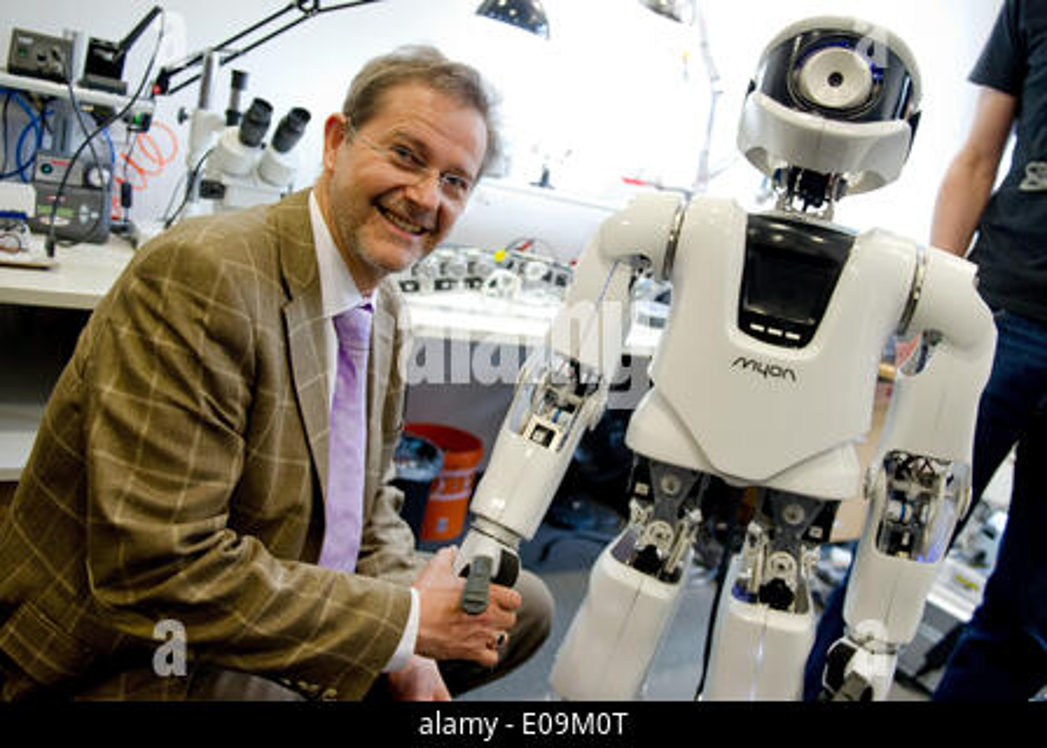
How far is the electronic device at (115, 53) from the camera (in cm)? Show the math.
Opposite edges: (153, 6), (112, 93)
Actual span ≈ 22.2 cm
Apparent span = √((153 − 112)² + (93 − 6)²) = 96 px
Focal length ≈ 720 px
Distance = focal length × actual span / apparent span = 720 × 22.2 / 96 = 166.5 cm
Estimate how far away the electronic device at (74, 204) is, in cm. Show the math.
Opposite edges: (64, 154), (64, 240)
Actual span ≈ 19.6 cm
Apparent span = 240 − 154 = 86 px
Distance = focal length × actual span / apparent span = 720 × 19.6 / 86 = 164.1 cm
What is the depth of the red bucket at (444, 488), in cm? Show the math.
Opposite edges: (435, 422), (450, 543)
Actual span ≈ 36.4 cm
Apparent span = √((450 − 435)² + (543 − 422)²) = 122 px
Distance = focal length × actual span / apparent span = 720 × 36.4 / 122 = 214.8 cm
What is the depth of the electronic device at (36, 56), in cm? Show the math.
Opposite edges: (8, 50), (73, 62)
Actual span ≈ 14.5 cm
Apparent span = √((73 − 8)² + (62 − 50)²) = 66 px
Distance = focal length × actual span / apparent span = 720 × 14.5 / 66 = 158.2 cm
